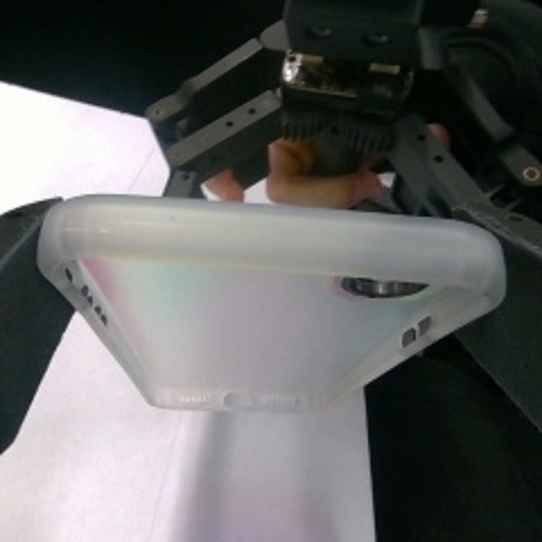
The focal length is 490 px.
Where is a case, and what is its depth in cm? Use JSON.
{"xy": [254, 306], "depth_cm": 9.5}
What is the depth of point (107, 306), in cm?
9.6
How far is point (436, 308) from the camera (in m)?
0.093
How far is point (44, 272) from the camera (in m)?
0.087
